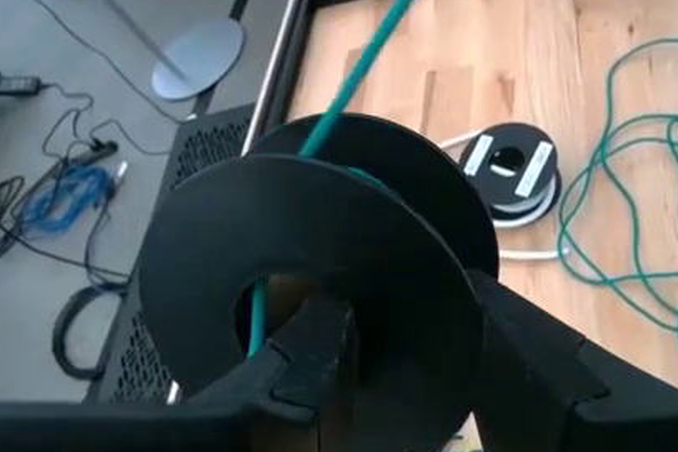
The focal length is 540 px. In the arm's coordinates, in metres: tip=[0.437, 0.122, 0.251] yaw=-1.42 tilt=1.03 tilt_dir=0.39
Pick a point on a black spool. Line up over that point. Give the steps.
Black spool: pixel (327, 259)
Going straight down, the gripper lands at: (415, 297)
Gap right in the image ≈ -0.007 m
Gap up in the image ≈ -0.004 m
Image right, in the arm's axes = (cos(yaw), sin(yaw)) = (cos(-1.42), sin(-1.42)) = (0.150, -0.989)
Image up, in the arm's axes = (-sin(yaw), cos(yaw)) = (0.989, 0.150)
Move = gap right × image right + gap up × image up = -0.007 × (0.150, -0.989) + (-0.004) × (0.989, 0.150) = (-0.005, 0.006) m
Target = tip + move = (0.437, 0.122) + (-0.005, 0.006) = (0.432, 0.128) m
Distance to move = √((-0.005)² + 0.006²) = 0.008 m
Lined up to begin with (within 0.02 m)? 0.008 < 0.02, so yes
